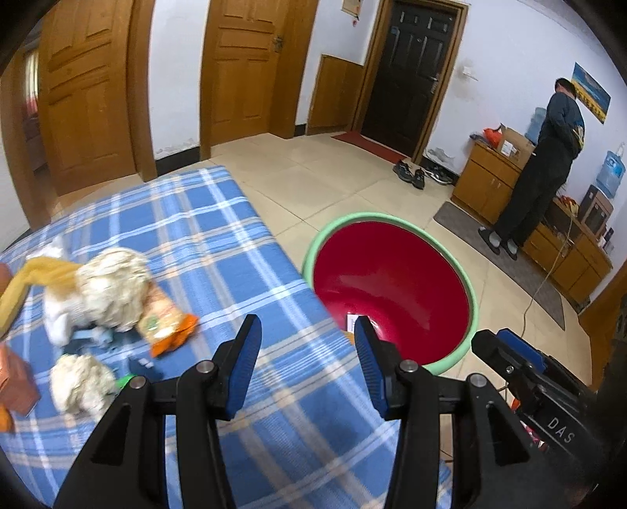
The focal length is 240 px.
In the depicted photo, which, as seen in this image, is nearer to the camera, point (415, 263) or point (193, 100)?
point (415, 263)

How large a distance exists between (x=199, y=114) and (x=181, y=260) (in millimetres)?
1559

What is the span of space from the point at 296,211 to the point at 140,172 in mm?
1142

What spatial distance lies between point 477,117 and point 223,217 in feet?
8.111

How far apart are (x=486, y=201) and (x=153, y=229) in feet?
6.748

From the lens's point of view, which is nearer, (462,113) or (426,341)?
(426,341)

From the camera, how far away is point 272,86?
1784 mm

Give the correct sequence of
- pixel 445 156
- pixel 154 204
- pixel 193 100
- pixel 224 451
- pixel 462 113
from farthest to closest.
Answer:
pixel 445 156 > pixel 462 113 > pixel 193 100 > pixel 154 204 > pixel 224 451

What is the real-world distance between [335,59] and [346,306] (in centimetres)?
236.1

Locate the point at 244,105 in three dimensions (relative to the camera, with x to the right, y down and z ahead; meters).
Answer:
(-0.571, -1.326, 1.715)

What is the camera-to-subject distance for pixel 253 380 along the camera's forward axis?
159mm

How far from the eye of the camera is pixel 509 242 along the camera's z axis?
1.446 meters

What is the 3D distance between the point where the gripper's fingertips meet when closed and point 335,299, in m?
0.365

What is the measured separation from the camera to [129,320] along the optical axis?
136 mm

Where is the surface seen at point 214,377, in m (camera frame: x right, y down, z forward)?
(-0.033, 0.041, 0.071)

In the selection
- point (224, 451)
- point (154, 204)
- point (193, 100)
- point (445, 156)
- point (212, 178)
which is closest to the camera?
point (224, 451)

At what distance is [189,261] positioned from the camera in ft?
0.726

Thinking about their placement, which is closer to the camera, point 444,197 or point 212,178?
point 212,178

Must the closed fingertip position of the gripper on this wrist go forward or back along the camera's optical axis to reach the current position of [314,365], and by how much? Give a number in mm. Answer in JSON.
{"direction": "forward", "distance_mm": 44}

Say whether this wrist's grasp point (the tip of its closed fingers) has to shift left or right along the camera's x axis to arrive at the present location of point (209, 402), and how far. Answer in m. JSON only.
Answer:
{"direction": "left", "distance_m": 0.032}

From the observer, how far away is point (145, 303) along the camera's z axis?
6.25 inches

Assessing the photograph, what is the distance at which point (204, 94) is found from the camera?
1.202 meters

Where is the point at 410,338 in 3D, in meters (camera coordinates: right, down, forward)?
(0.194, 0.156, 0.422)

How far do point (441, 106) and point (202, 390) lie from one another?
266.8cm

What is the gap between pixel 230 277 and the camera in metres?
0.219

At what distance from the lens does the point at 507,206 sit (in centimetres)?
129.0

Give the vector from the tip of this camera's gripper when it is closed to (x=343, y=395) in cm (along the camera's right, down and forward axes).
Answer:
(2.5, 6.9, 3.1)
